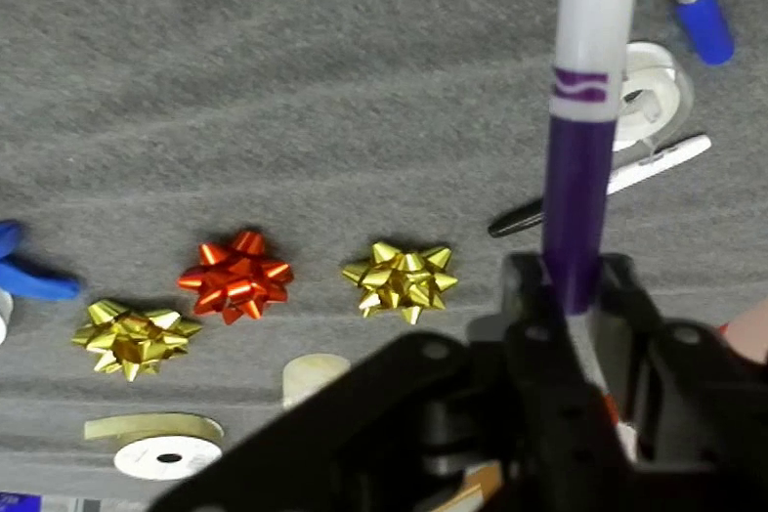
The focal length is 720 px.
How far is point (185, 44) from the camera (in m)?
0.318
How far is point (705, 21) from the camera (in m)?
0.340
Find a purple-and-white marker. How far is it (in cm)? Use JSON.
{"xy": [575, 123], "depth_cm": 14.4}
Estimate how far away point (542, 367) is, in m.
0.117
